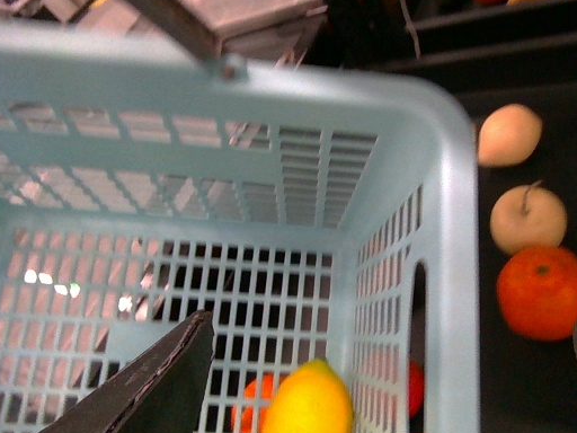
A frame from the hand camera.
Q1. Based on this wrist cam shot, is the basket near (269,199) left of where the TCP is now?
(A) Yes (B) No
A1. A

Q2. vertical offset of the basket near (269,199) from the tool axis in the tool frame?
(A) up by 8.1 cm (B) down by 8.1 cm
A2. B

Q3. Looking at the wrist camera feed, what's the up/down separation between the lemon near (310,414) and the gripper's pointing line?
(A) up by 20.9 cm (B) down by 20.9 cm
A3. B

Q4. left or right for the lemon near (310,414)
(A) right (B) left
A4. B

